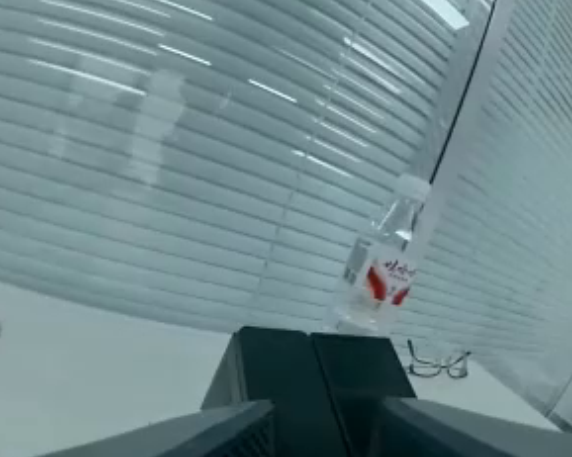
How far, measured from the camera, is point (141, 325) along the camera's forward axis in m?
0.302

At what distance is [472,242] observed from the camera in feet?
1.429

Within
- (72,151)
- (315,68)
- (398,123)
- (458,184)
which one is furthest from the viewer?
(458,184)

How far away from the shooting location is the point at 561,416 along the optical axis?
0.743 meters

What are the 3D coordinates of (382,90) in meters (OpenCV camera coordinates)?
(0.115, -0.172, 0.340)

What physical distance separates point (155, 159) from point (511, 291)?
65.6cm

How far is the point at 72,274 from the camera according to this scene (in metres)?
0.298

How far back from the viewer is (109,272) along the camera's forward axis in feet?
1.018

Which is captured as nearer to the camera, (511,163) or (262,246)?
(262,246)

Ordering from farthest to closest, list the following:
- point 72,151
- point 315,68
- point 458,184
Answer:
point 458,184
point 315,68
point 72,151

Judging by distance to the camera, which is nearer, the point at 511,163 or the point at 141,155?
the point at 141,155

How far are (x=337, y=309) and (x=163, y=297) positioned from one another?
20.2 cm

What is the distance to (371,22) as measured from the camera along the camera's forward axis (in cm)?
31.3

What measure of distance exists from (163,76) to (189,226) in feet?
0.512

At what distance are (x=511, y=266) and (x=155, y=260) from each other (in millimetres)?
602

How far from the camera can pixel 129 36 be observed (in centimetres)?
25.7

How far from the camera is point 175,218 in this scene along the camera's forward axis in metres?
0.317

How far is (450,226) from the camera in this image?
0.416 meters

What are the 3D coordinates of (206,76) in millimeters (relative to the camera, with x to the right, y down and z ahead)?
(-82, -154, 289)

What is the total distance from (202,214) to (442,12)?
407mm

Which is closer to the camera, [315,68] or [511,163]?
[315,68]

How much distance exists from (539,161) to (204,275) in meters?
0.592

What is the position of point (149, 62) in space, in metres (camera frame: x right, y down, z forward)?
(-0.136, -0.164, 0.270)
